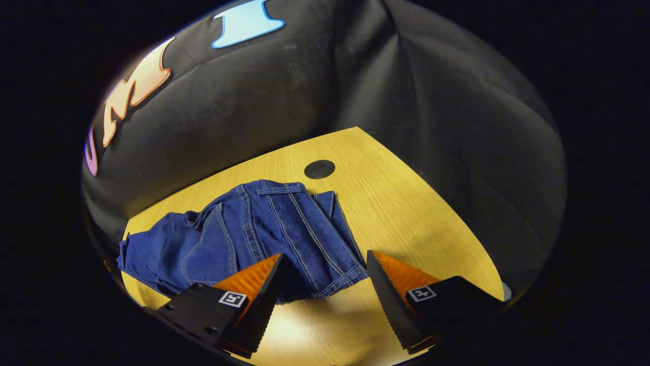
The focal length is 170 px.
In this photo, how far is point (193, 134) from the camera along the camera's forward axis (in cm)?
26.9

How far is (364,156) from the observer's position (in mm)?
288

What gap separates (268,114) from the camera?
0.32m

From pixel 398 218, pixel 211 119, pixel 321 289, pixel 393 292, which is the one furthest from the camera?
pixel 211 119

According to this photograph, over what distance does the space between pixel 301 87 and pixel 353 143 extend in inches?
7.60

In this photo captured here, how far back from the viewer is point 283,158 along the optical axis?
34.1cm

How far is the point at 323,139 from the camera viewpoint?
38.0cm

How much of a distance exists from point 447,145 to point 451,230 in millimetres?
413

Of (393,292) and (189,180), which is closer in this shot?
(393,292)

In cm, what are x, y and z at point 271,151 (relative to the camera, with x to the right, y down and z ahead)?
(-14.0, -10.6, 39.6)

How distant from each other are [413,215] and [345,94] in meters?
0.36

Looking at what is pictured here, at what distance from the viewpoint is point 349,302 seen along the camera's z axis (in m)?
0.12

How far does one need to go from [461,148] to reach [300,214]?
53.1 cm

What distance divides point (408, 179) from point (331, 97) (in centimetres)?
29.2

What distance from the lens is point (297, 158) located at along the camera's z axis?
330mm

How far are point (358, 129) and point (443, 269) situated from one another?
38.4cm

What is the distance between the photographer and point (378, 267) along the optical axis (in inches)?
4.43

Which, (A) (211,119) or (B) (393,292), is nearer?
(B) (393,292)

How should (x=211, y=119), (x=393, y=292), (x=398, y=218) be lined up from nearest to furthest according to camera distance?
(x=393, y=292), (x=398, y=218), (x=211, y=119)

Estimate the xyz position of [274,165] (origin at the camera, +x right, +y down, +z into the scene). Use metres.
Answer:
(-0.106, -0.052, 0.326)

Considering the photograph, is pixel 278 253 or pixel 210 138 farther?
pixel 210 138

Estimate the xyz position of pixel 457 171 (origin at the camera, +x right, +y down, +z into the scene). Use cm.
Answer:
(45.6, -6.1, 42.3)

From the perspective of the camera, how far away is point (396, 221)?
17.5 centimetres
